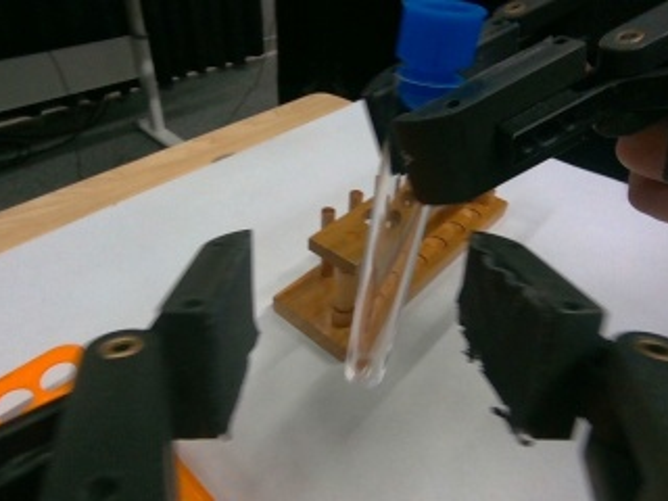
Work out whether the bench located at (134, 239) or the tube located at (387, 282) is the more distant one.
the bench
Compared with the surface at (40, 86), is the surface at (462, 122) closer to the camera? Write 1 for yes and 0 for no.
1
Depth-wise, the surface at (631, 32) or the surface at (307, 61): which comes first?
the surface at (631, 32)
